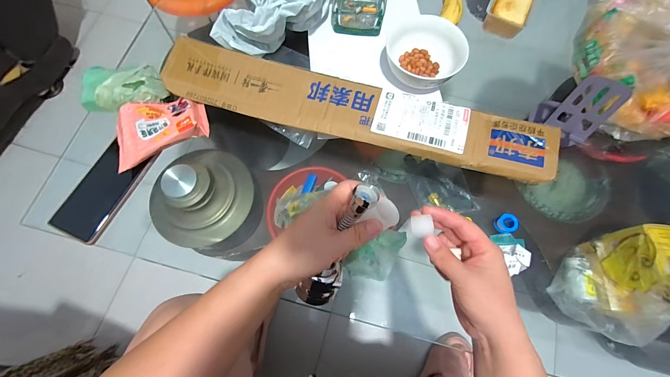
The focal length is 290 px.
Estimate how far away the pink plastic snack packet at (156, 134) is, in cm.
41.5
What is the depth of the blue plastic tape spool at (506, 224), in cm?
39.7
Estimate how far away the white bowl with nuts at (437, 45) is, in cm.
45.9
